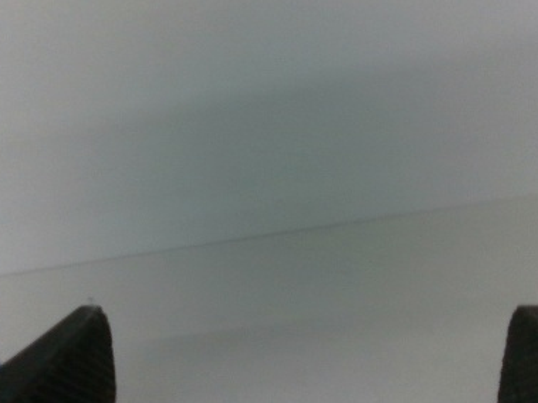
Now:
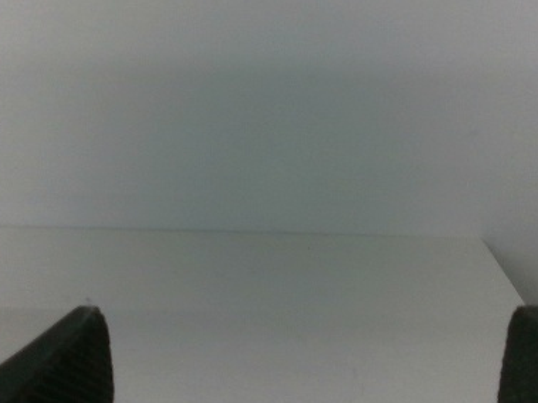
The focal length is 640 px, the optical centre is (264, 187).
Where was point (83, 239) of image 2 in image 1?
[221, 257]
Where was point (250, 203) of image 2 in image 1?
[365, 197]
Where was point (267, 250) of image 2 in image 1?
[390, 240]
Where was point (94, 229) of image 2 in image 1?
[229, 244]
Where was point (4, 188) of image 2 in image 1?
[146, 224]
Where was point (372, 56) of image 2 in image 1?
[460, 38]
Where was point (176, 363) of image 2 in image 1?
[330, 377]
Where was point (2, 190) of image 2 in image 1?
[144, 227]
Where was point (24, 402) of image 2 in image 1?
on the gripper
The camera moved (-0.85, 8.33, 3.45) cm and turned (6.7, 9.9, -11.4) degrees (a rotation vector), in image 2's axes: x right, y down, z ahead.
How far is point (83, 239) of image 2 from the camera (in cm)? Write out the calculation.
Match in image 1: (221, 257)
Lens distortion: small
Without the rotation = (221, 257) rotated by (-6.7, -9.9, 11.4) degrees = (85, 315)
Disparity in y = 315 - 239 = 76 px
Pixels from centre = 315 - 187 = 128 px
Depth = (focal length · move down - pixels from centre · move ahead) / disparity = (640 · 8.33 - 128 · 3.45) / 76 = (5331.2 - 441.6) / 76 = 4889.6 / 76 = 64.3 cm
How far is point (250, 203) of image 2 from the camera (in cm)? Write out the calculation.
Match in image 1: (365, 197)
Lens distortion: small
Without the rotation = (365, 197) rotated by (-6.7, -9.9, 11.4) degrees = (243, 280)
Disparity in y = 280 - 203 = 77 px
Pixels from centre = 280 - 187 = 93 px
Depth = (focal length · move down - pixels from centre · move ahead) / disparity = (640 · 8.33 - 93 · 3.45) / 77 = (5331.2 - 320.85) / 77 = 5010.35 / 77 = 65.1 cm
